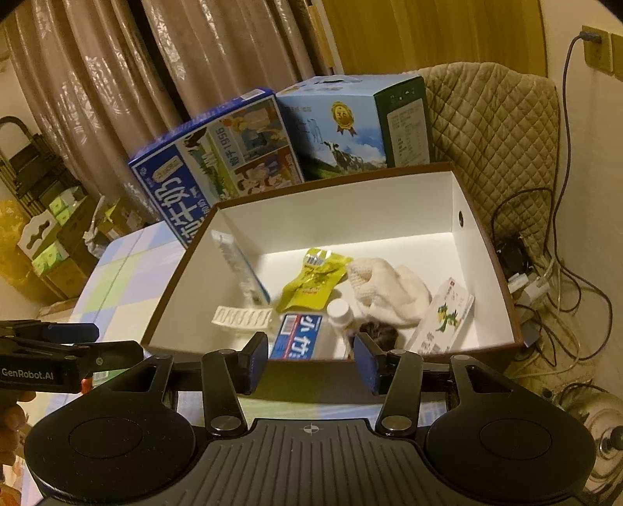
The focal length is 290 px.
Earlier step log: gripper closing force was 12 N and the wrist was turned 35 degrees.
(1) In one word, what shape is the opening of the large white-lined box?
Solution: Rectangular
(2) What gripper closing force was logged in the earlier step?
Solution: The logged gripper closing force was 12 N.
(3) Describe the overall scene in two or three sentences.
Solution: A robot gripper faces an open white-lined box holding small items such as a yellow packet, a pale cloth and a white bottle. The box sits on a checked tablecloth with two colourful cartons behind it. Around it are shiny curtains, a quilted chair back and cables hanging by the wall.
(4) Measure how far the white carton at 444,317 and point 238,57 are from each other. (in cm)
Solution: 143.7 cm
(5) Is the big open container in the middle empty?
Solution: No, it has several small items in it.
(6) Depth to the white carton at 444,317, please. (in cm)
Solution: 27.9 cm
